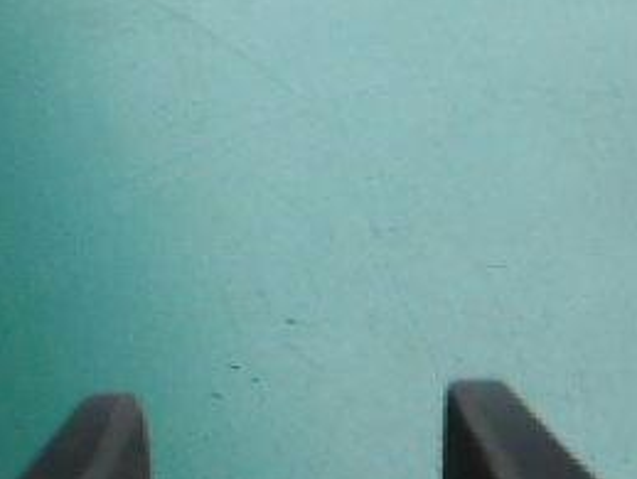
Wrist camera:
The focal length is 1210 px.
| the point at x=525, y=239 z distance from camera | 51.7 centimeters |
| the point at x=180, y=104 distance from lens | 55.9 centimeters |
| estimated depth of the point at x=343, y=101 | 55.5 centimeters |
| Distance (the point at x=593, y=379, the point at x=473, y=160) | 11.0 centimeters |
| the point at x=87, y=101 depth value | 56.1 centimeters |
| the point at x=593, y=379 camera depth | 48.5 centimeters |
